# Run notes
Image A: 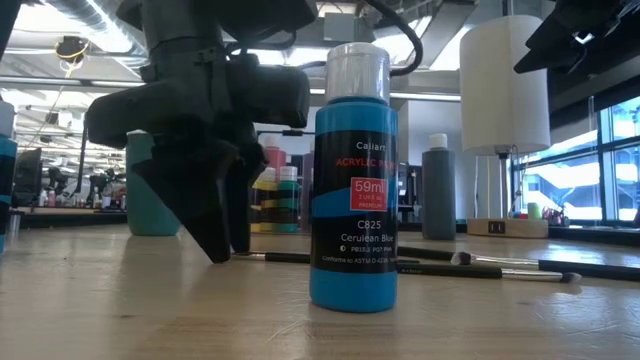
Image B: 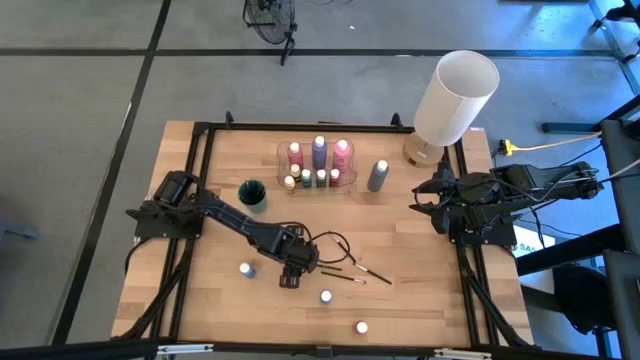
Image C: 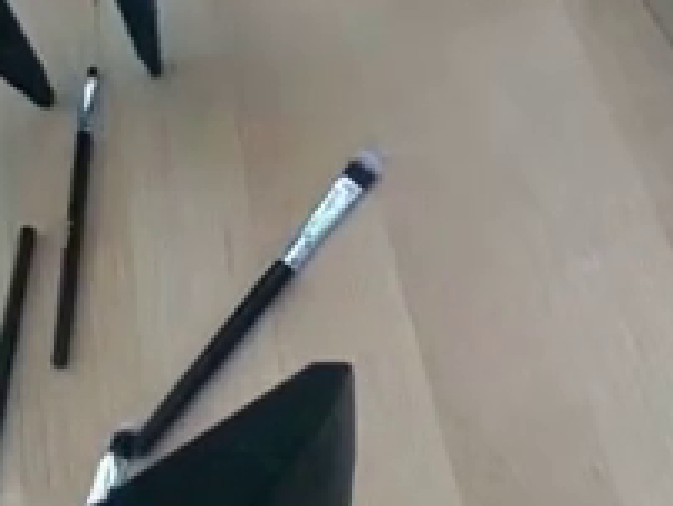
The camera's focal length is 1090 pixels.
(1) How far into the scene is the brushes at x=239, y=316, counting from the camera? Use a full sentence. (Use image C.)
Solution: The camera sees the brushes at x=239, y=316 at a depth of 391mm.
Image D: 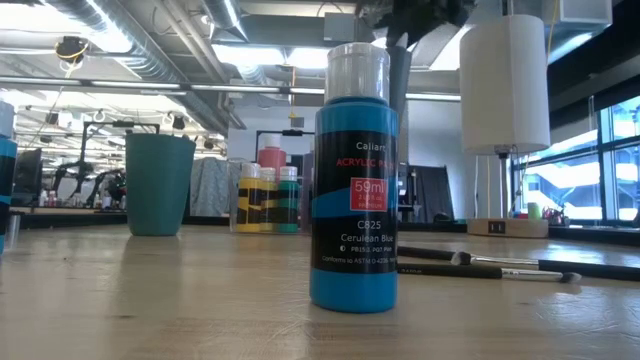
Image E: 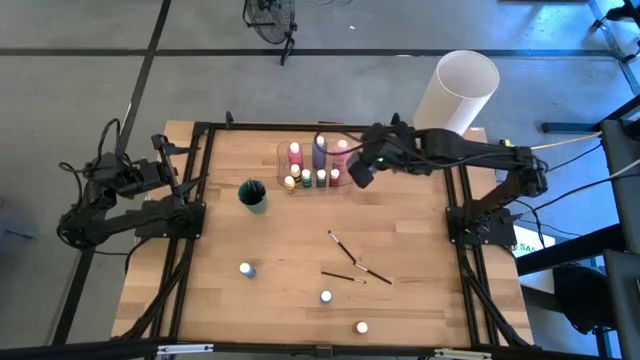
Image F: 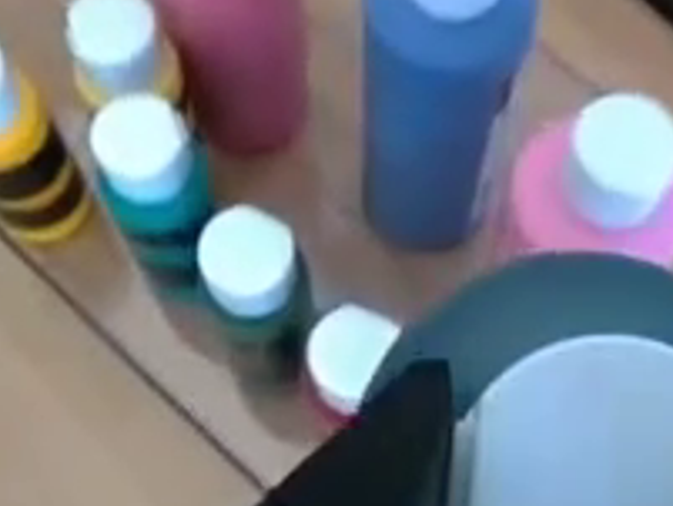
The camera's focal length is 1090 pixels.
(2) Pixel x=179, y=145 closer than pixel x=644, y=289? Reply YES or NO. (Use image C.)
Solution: NO
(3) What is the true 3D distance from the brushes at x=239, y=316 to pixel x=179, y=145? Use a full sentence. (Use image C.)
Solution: As the crow flies, the brushes at x=239, y=316 to pixel x=179, y=145 is 91mm.
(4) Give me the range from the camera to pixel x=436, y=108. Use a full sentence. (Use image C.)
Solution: Pixel x=436, y=108 is at a depth of 424mm.
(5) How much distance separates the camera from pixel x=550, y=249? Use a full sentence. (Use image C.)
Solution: Pixel x=550, y=249 appears at a camera distance of 378mm.
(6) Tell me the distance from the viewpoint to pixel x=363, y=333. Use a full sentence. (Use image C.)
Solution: Pixel x=363, y=333 appears at a camera distance of 380mm.
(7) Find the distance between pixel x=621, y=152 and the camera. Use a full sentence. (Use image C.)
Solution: In camera coordinates, pixel x=621, y=152 has a depth of 391mm.
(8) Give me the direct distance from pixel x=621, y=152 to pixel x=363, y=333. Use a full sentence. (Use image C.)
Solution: Pixel x=621, y=152 and pixel x=363, y=333 sit about 115mm from each other.
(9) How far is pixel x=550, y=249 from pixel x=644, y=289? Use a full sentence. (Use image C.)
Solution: The straight-line distance between pixel x=550, y=249 and pixel x=644, y=289 is 36mm.
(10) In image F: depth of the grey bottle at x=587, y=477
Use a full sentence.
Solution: The distance between the lens and the grey bottle at x=587, y=477 is 85mm.
